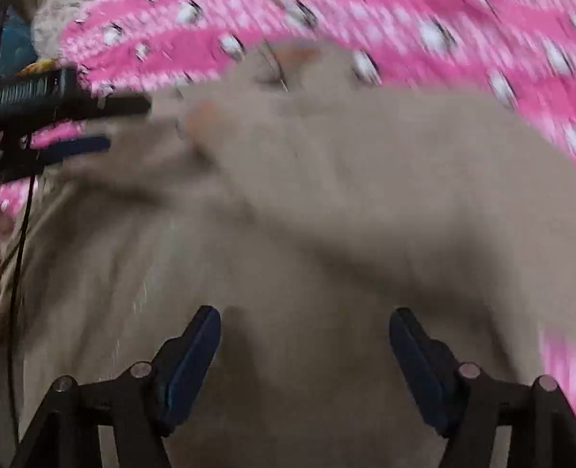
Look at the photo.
As the crow flies, the surface at x=404, y=57 to the surface at x=152, y=38 is 40.1 centimeters.
By my estimate, the surface at x=131, y=282 is 14.8 centimeters from the camera.
The segment joining the surface at x=77, y=317 and the surface at x=294, y=330 has a length of 12.4 centimeters.
In this image, the surface at x=459, y=78 is behind the surface at x=80, y=110 by roughly 16.8 centimeters.
From the viewpoint of this photo, the surface at x=404, y=57 is 29.8 centimeters away.
The distance from the camera to the surface at x=152, y=38 is 37.8 centimeters.
The distance between the lens and the surface at x=77, y=317 is 13.1 centimeters.
